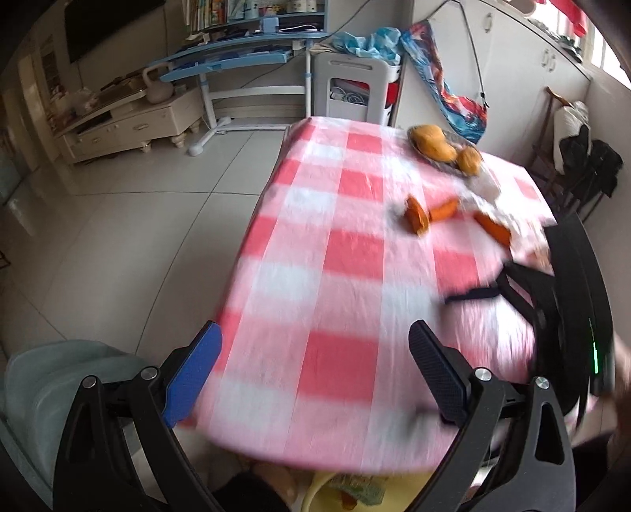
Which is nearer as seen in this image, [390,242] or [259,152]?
[390,242]

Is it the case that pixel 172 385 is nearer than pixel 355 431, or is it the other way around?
pixel 172 385

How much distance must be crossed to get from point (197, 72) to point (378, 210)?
3.055ft

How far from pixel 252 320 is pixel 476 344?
0.199 m

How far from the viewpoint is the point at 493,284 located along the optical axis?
16.7 centimetres

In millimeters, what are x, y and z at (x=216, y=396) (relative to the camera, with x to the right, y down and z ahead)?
(-72, 103, 147)

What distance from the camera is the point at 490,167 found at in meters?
0.342

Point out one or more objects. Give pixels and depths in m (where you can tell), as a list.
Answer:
- yellow bin (335, 492)
- plate (445, 167): 0.315 m

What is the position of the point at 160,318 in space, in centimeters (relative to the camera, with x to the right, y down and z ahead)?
(-45.6, 18.3, 60.1)

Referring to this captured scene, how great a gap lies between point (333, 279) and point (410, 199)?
5.03 inches

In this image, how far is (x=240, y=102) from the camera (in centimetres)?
123.7

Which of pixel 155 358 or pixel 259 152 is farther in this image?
pixel 259 152

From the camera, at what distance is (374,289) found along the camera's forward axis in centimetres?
20.6

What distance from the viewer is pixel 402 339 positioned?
18.0cm

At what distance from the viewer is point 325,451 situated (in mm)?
128

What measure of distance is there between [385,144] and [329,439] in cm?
39.0

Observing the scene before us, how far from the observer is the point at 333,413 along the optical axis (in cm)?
14.5

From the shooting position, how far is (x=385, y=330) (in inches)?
7.26
